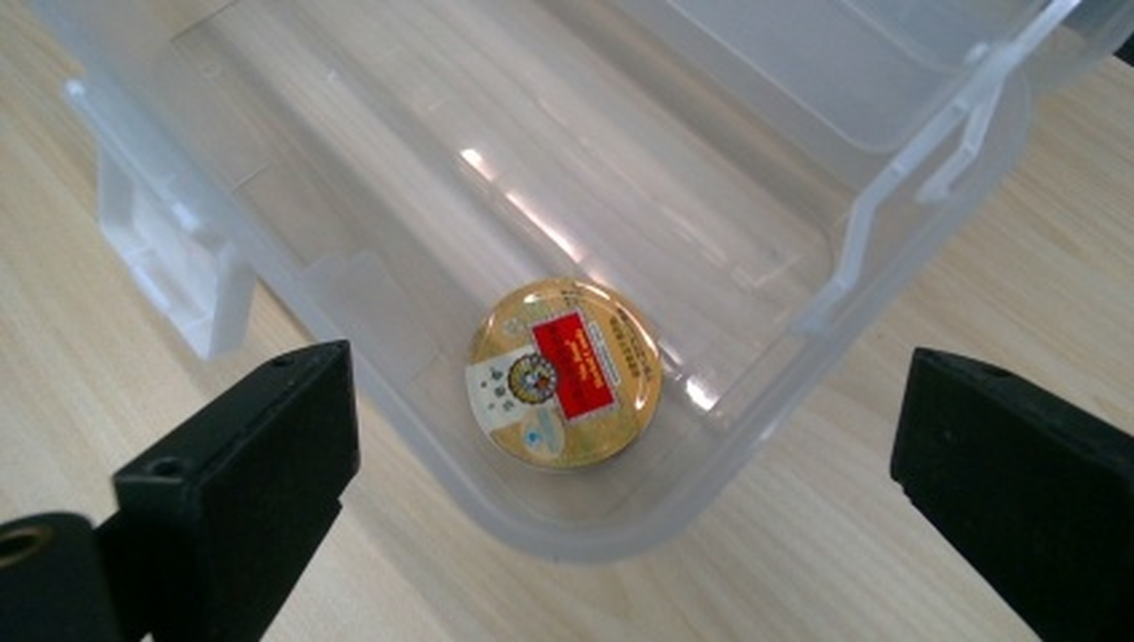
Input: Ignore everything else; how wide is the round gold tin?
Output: Around 0.068 m
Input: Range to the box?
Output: Around 0.214 m
